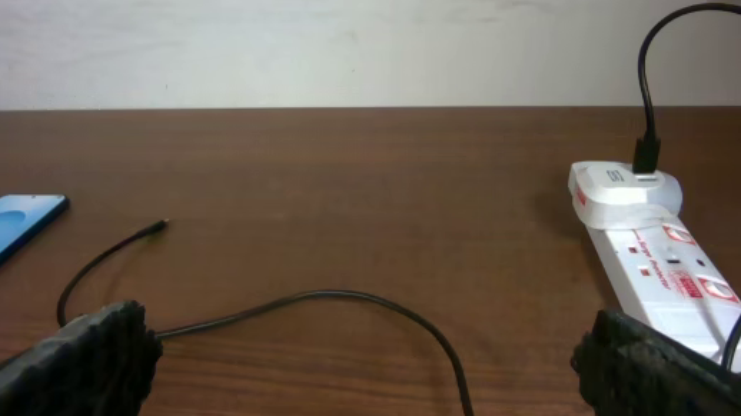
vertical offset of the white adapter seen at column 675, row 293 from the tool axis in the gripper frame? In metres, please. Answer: Move 0.126 metres down.
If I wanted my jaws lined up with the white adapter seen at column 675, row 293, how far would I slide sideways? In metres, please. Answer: Probably 0.189 metres to the right.
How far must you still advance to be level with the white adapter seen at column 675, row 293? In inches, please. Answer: The white adapter seen at column 675, row 293: 6.1 inches.
